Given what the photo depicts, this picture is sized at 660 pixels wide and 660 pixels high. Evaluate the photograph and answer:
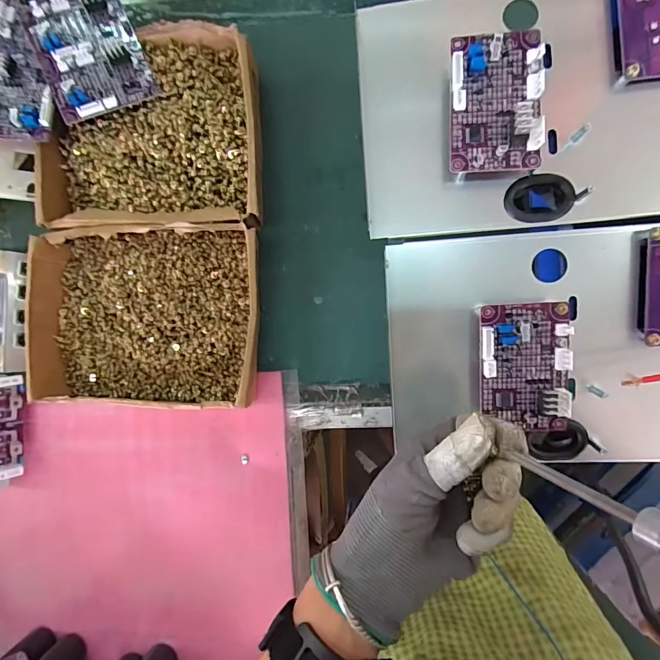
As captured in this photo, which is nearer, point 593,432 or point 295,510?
point 593,432

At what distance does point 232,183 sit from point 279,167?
5.8 cm

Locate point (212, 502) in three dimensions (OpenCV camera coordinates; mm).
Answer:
(-124, 183, 424)

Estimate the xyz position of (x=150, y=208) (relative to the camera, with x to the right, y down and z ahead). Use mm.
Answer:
(-177, -120, 395)

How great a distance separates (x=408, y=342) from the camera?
14.73 inches

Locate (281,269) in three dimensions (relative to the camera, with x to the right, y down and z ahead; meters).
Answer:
(-0.051, -0.063, 0.418)

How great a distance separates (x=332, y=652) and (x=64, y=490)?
397mm

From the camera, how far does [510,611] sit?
1.381 feet

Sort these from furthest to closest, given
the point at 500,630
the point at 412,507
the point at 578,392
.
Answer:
1. the point at 500,630
2. the point at 578,392
3. the point at 412,507

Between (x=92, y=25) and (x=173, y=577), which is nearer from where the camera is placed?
(x=92, y=25)

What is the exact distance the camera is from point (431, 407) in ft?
1.231

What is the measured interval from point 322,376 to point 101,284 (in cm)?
24.6

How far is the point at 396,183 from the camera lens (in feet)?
1.015

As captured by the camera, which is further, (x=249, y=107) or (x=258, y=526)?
(x=258, y=526)

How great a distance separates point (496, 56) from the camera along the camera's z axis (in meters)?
0.267

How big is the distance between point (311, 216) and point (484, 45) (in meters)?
0.206

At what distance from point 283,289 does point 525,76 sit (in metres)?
0.265

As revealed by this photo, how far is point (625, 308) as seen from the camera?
0.966 feet

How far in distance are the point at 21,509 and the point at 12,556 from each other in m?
0.057

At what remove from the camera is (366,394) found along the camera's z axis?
1.336 feet

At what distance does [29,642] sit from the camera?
449mm

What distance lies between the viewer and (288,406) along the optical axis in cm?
41.5

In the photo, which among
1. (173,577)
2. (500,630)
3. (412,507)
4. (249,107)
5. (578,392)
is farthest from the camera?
(173,577)
